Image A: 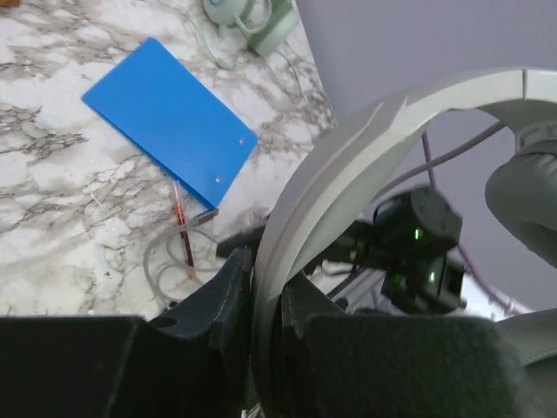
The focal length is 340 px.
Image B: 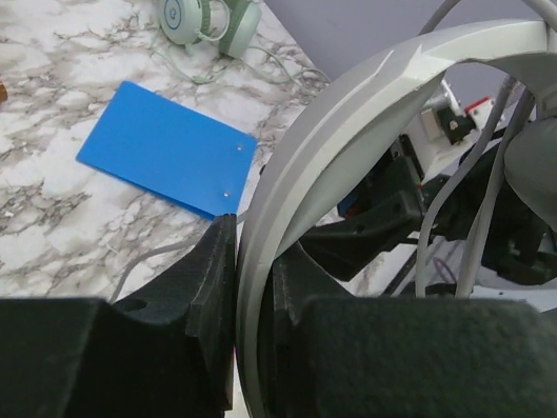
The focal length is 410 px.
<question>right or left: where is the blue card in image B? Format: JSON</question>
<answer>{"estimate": "left"}</answer>
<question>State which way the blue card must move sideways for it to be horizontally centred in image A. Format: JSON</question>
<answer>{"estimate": "right"}</answer>
